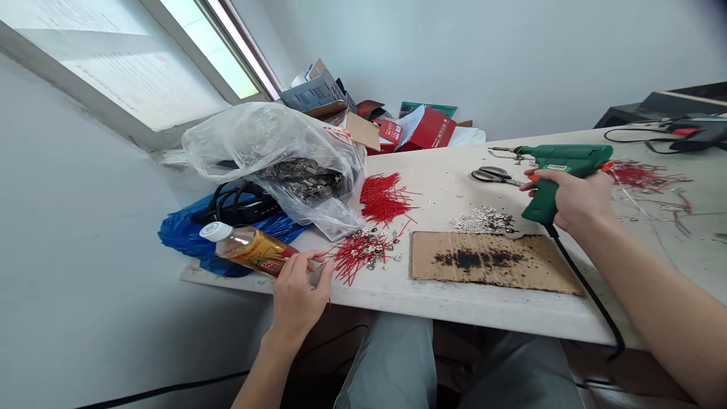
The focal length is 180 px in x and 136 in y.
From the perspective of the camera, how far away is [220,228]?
23.5cm

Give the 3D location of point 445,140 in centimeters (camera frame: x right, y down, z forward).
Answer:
(46.4, -48.6, 102.8)

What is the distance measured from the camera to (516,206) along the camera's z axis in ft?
1.162

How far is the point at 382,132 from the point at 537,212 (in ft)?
2.869

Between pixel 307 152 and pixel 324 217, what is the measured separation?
0.162 metres

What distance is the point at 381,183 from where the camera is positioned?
1.641ft

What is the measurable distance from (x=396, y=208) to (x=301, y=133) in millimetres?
278

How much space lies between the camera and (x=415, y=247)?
329 millimetres

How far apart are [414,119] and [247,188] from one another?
106.8 cm

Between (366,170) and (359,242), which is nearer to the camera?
(359,242)

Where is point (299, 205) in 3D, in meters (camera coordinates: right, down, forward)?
(-0.126, -0.002, 0.361)

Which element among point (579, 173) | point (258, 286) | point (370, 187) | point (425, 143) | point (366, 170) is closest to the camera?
point (579, 173)

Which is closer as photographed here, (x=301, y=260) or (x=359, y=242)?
(x=301, y=260)

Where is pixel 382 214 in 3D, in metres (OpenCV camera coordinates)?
(0.045, 0.028, 0.413)

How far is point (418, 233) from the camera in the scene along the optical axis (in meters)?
0.347

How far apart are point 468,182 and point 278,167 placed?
44.6 centimetres

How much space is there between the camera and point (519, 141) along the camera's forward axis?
1.893 ft

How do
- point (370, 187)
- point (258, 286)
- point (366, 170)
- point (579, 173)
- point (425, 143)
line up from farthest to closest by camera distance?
1. point (425, 143)
2. point (366, 170)
3. point (370, 187)
4. point (258, 286)
5. point (579, 173)

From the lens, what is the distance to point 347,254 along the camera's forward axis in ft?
1.147

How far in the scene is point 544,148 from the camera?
0.972 feet

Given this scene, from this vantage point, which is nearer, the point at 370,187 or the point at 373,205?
the point at 373,205

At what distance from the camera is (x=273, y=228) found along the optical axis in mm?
374

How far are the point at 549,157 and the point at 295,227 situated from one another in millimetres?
492
